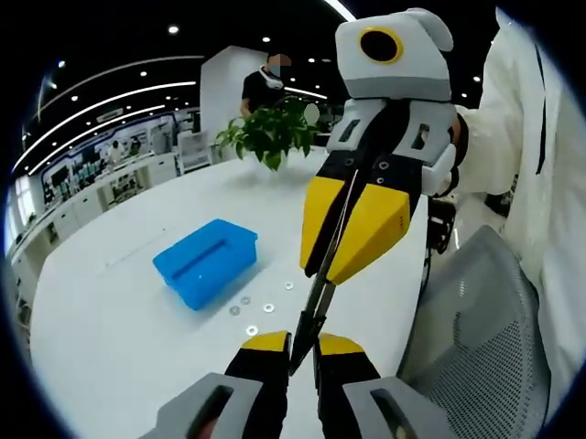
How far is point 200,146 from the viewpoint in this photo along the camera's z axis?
7.175 feet

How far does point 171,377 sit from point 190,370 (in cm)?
3.2

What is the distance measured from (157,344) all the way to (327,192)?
296 mm

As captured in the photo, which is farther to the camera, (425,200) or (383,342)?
(425,200)

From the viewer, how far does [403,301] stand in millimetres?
273

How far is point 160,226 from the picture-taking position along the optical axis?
17.55 inches

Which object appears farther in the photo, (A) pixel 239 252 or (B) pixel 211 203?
(B) pixel 211 203

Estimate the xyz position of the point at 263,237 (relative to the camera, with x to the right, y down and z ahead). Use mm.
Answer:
(-88, 1, 414)

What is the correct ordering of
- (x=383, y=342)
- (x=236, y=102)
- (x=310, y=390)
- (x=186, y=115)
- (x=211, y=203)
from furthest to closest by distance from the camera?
(x=186, y=115), (x=236, y=102), (x=211, y=203), (x=383, y=342), (x=310, y=390)

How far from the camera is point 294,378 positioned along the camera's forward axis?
17.9cm

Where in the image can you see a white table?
(111, 320)

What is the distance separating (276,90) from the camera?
1259 millimetres

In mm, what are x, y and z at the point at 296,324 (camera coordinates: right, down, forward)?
(-11, 119, 245)

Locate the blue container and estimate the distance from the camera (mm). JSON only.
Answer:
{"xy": [206, 261], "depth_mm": 337}

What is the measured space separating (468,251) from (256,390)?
34.0 centimetres

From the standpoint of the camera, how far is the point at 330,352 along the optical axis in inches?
3.09

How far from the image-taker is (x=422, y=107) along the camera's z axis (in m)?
0.082

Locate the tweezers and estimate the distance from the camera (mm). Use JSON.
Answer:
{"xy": [313, 310], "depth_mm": 89}

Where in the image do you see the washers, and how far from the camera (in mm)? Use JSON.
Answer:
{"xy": [245, 300], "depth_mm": 274}

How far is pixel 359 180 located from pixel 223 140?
0.675 metres

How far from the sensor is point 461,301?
21.1 cm
